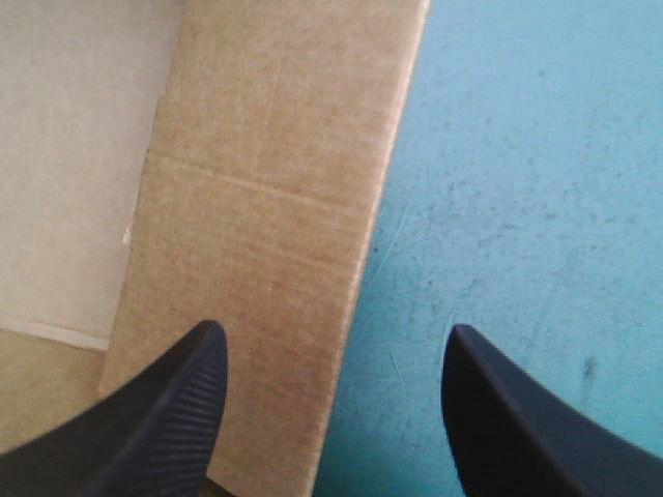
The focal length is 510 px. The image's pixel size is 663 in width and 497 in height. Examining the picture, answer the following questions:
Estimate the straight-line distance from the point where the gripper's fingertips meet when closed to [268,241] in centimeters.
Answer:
4.6

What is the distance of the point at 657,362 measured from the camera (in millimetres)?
251

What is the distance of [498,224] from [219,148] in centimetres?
14.6

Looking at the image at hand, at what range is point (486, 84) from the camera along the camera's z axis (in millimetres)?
247

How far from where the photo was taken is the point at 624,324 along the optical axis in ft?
0.823

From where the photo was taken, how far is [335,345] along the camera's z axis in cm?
14.2

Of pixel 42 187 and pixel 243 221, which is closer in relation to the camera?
pixel 243 221

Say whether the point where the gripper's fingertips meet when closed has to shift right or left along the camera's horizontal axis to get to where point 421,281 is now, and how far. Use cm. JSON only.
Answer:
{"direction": "right", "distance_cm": 4.3}

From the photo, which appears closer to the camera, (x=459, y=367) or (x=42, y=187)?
(x=459, y=367)

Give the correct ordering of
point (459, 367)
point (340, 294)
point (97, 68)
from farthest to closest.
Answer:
point (97, 68), point (340, 294), point (459, 367)

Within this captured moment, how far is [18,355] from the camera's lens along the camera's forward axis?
0.228 metres

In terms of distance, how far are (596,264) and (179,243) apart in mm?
196

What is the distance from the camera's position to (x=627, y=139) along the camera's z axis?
0.249 m

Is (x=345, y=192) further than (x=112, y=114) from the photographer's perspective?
No

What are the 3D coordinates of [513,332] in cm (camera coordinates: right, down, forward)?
(8.9, 5.3, 25.0)

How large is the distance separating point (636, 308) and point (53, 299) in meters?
0.278

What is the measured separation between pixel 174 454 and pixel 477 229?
0.632 ft

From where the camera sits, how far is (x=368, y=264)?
0.812 ft

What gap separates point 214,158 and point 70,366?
0.133 m

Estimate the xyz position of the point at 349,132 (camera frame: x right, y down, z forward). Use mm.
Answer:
(5, -26, 142)

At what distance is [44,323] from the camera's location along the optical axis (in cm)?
24.1

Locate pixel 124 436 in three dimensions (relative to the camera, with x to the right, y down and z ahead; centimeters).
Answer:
(-2.9, 3.0, 7.2)

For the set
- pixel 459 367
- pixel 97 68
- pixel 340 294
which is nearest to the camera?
pixel 459 367

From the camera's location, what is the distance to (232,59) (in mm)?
164

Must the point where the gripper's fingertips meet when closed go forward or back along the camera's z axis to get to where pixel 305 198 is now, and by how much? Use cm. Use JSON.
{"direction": "forward", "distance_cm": 2.6}

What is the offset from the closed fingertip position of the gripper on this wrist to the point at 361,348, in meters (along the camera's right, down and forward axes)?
(0.014, 0.028, 0.126)

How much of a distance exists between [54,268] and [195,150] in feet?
0.388
